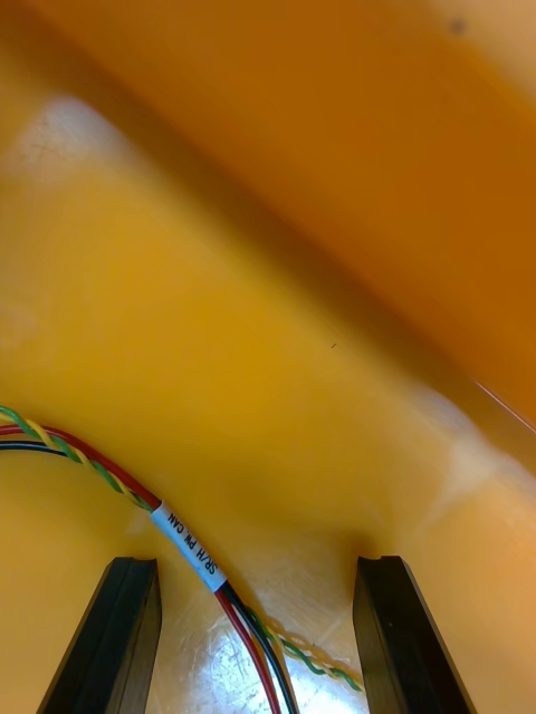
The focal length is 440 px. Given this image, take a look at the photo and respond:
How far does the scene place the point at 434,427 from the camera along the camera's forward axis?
99mm

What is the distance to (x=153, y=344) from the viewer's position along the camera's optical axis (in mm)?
93

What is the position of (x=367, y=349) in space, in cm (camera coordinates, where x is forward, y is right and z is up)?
(9.5, 2.4, 0.1)

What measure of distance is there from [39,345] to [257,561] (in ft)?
0.224

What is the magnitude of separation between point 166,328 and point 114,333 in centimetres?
1.1

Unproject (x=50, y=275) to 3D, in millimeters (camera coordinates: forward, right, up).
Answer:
(89, -42, 17)

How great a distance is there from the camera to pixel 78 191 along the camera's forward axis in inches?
3.42

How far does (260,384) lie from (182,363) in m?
0.017

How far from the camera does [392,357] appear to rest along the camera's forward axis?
3.78 inches

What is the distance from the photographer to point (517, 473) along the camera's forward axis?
0.102m

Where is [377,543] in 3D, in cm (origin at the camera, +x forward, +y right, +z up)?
(10.3, 2.8, -4.4)

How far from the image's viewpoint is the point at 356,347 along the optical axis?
95mm

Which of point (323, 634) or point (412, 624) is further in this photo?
point (323, 634)

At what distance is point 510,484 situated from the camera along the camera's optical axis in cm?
10.3

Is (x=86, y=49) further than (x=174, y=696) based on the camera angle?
No

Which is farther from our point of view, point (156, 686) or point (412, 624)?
point (156, 686)

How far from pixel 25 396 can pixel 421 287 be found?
8.7cm

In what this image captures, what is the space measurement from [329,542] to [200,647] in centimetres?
4.0

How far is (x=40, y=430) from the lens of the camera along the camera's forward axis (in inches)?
3.71

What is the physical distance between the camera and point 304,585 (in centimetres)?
10.4

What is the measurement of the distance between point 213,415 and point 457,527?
0.064 metres
